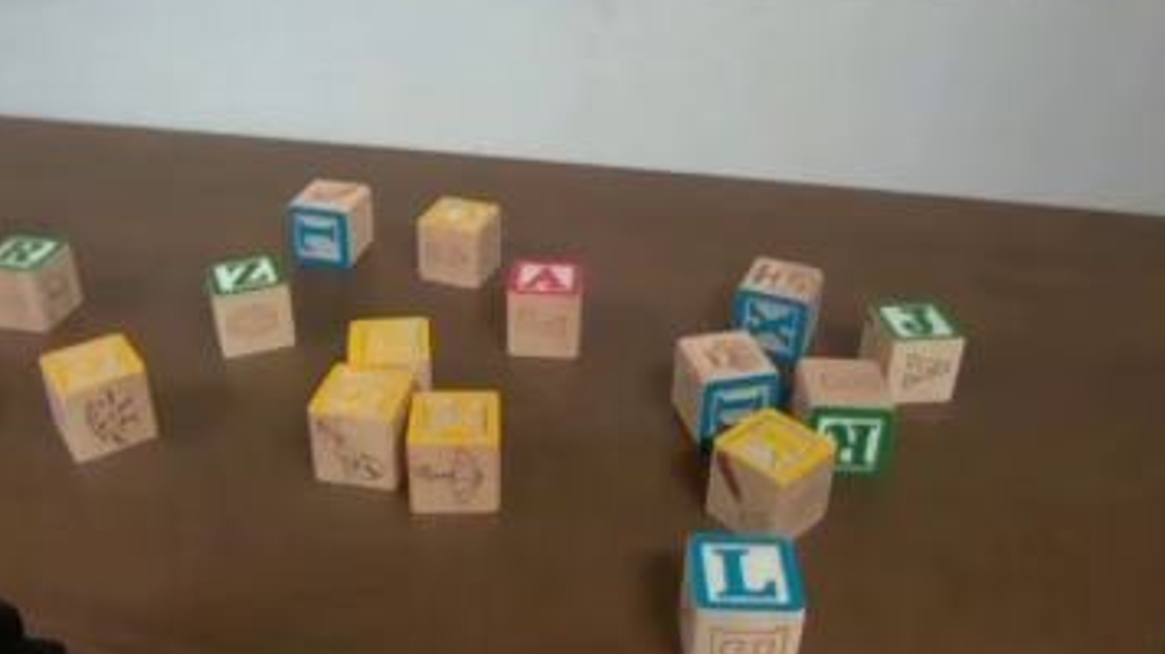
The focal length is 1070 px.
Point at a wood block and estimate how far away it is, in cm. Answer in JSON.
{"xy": [453, 426], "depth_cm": 35.8}
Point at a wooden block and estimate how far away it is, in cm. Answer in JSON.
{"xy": [96, 380], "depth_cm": 37.7}
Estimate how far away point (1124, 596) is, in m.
0.340
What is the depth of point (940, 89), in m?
0.582
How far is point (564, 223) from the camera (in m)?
0.571
